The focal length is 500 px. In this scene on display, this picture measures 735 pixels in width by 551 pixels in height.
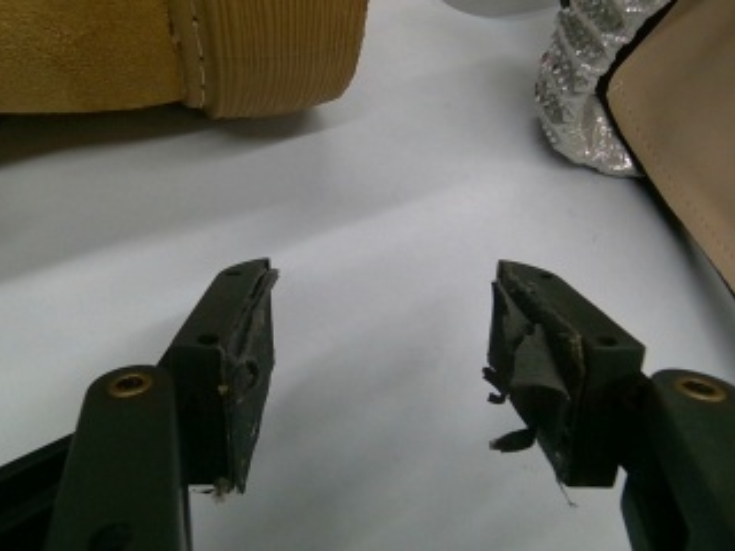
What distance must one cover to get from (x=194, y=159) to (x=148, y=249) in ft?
0.112

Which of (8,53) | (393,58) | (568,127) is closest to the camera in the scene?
(8,53)

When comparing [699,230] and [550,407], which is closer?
[550,407]

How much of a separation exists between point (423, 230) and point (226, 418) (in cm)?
9.4

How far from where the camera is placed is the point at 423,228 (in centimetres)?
15.0

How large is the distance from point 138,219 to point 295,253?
1.76 inches

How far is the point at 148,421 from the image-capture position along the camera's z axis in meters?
0.058

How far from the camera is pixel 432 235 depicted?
14.9 cm

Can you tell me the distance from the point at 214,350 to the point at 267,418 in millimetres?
54

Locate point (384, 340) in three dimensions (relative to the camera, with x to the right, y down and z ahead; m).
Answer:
(0.004, 0.017, 0.129)

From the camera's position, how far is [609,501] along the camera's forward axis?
113mm

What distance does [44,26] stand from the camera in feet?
0.322

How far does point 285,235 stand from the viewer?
0.462 feet

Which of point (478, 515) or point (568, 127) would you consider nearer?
point (478, 515)

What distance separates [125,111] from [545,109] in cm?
13.9

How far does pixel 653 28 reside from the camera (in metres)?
0.157

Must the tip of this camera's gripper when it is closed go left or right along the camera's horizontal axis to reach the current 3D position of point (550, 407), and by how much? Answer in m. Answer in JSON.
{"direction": "right", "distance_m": 0.023}

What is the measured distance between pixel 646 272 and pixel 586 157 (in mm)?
43

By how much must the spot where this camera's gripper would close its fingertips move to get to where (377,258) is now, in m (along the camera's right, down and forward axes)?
(-0.001, -0.012, 0.028)

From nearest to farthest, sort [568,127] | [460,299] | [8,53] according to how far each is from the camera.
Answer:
[8,53]
[460,299]
[568,127]

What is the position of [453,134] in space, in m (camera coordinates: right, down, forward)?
(0.029, -0.049, 0.173)

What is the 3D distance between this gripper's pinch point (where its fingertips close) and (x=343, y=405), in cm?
2.6

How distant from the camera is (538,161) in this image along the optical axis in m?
0.172

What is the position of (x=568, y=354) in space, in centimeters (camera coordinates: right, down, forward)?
(2.9, 1.2, 7.4)

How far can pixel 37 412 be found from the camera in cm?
10.7

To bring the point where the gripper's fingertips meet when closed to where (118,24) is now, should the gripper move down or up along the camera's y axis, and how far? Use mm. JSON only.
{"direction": "up", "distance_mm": 62}
